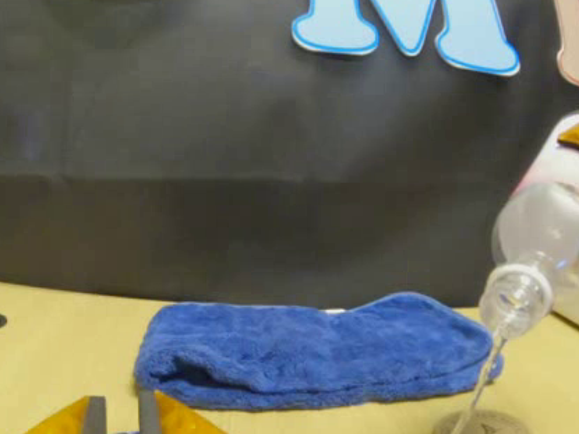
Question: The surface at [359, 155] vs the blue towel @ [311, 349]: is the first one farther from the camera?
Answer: Yes

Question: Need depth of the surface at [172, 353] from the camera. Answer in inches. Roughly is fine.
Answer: 14 in, roughly.

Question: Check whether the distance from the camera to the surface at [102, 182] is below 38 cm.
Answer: No

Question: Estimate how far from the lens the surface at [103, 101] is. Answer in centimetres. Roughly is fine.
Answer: Estimated at 52 cm.

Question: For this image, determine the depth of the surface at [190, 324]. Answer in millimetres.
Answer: Approximately 461 mm.

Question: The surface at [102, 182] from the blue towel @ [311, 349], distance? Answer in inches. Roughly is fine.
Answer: About 14 in, straight-line.

